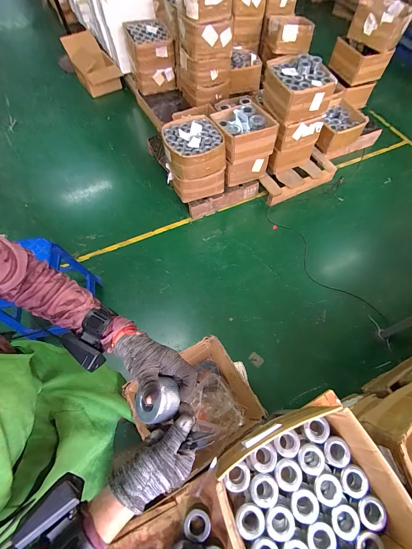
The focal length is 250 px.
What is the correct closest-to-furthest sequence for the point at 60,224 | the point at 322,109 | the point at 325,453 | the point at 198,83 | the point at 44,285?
the point at 44,285, the point at 325,453, the point at 322,109, the point at 60,224, the point at 198,83

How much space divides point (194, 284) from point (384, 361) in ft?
3.860

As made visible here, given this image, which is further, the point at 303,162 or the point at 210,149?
the point at 303,162

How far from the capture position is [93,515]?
256 mm

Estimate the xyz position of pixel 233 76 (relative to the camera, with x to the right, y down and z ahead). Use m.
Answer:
(0.250, -1.604, 2.273)

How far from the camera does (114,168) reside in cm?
215.2

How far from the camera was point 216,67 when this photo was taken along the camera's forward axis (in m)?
2.033

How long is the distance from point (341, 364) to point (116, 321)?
1.344 meters

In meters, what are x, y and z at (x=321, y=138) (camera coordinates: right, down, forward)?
(0.876, -0.977, 1.922)

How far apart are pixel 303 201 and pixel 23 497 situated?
6.732ft

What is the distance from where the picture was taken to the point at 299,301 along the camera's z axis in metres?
1.481

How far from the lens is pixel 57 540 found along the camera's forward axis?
243 mm

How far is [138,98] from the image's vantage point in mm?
2423

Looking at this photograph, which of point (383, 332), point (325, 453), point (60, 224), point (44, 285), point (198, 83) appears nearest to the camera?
point (44, 285)

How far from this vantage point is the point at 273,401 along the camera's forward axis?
4.087ft

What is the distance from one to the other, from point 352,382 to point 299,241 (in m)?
0.965

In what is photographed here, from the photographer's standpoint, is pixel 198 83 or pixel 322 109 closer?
pixel 322 109

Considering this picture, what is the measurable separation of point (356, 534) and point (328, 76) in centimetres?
205.2

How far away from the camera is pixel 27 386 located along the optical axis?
0.318m

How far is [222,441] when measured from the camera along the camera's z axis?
0.809 meters

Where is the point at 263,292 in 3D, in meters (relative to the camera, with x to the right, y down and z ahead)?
(0.375, 0.139, 1.525)

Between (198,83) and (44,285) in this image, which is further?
(198,83)

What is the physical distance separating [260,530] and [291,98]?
189.4cm
